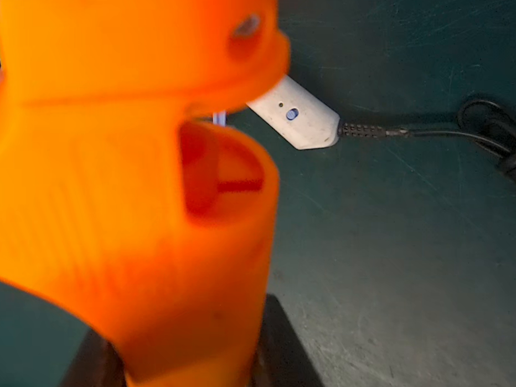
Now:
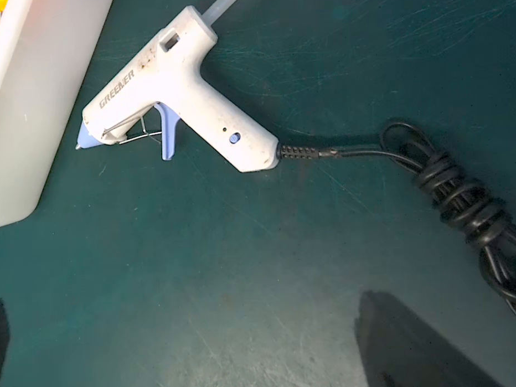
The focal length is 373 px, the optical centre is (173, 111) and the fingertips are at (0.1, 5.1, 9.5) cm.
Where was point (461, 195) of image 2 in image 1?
out of view
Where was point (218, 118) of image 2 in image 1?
[274, 93]
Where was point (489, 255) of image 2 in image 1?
out of view
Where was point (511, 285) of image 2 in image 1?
out of view
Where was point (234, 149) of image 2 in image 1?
[291, 126]
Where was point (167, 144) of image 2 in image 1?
[218, 117]
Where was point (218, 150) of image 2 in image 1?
[273, 126]
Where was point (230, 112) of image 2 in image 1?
[286, 86]
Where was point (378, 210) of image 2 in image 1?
[451, 193]
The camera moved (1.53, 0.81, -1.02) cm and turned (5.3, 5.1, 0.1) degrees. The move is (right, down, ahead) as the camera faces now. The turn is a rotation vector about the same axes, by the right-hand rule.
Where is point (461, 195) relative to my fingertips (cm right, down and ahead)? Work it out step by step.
Same point in image 1: out of view, so can't triangulate
Depth ~ 23.2 cm
Right of the camera ~ 17.9 cm
Down from the camera ~ 4.9 cm
From the fingertips = (right, down, depth) - fingertips = (17.9, 4.9, 23.2) - (0.1, 5.1, 9.5) = (17.8, -0.2, 13.7) cm
If I closed now, would that point be between the fingertips? no
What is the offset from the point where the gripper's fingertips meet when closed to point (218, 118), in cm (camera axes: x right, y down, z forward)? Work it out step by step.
Same point in image 1: (274, 93)
Lens distortion: small
With the camera's turn undone = (274, 93) rotated by (-5.3, -5.1, -0.1) degrees = (239, 127)
Disparity in x = 239 - 218 = 21 px
Pixels from centre = 239 - 173 = 66 px
Depth = (focal length * move right - pixels from centre * move ahead) / disparity = (373 * 1.53 - 66 * (-1.02)) / 21 = (570.69 - (-67.32)) / 21 = 638.01 / 21 = 30.4 cm
Right of the camera = (x - centre x) * depth / focal length = (218 - 173) * 30.4 / 373 = 3.7 cm
Down from the camera = (y - centre y) * depth / focal length = (118 - 111) * 30.4 / 373 = 0.6 cm
From the fingertips = (right, down, depth) - fingertips = (3.7, 0.6, 30.4) - (0.1, 5.1, 9.5) = (3.6, -4.5, 20.9) cm
If I closed now, would that point be between the fingertips? no
